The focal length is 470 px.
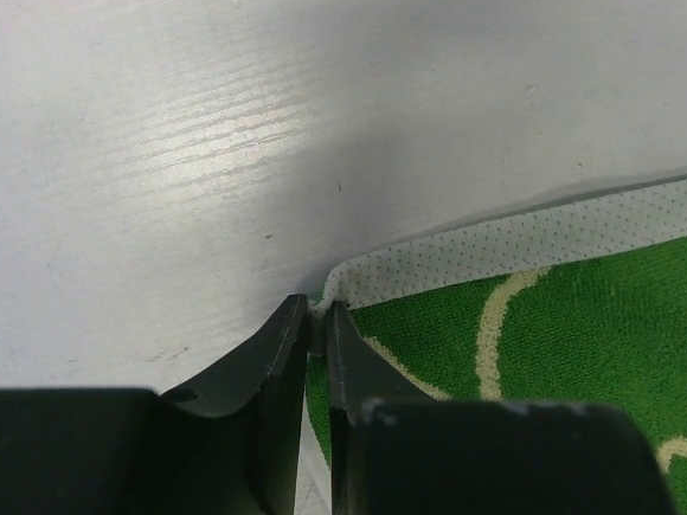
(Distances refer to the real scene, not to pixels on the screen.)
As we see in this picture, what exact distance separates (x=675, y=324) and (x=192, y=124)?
0.537 feet

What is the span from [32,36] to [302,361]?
0.120 m

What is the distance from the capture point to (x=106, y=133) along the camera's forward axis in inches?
5.30

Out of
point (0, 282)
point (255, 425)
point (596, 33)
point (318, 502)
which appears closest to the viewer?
point (255, 425)

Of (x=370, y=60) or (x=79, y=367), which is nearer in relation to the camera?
(x=370, y=60)

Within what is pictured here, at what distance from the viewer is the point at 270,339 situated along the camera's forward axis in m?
0.105

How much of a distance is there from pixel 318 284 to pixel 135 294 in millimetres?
60

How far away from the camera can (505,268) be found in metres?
0.145

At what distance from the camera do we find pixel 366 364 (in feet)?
0.299

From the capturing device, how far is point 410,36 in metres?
0.128

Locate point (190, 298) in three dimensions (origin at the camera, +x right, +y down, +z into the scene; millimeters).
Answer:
(-50, 14, 151)

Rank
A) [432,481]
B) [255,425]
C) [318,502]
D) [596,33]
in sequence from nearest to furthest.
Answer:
[432,481]
[255,425]
[596,33]
[318,502]

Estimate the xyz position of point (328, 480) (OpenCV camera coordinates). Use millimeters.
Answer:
(-6, 83, 173)

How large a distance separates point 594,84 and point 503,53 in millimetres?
28

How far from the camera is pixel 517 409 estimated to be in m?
0.033

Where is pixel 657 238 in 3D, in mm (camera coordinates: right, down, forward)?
(96, -6, 143)

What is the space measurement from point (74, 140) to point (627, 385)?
0.194 m

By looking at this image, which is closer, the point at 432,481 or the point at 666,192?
the point at 432,481

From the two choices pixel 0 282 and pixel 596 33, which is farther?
pixel 0 282

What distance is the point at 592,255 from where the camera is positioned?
0.145 meters

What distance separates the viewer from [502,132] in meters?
0.137

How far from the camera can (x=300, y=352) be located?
0.424ft

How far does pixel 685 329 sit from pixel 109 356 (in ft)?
0.629
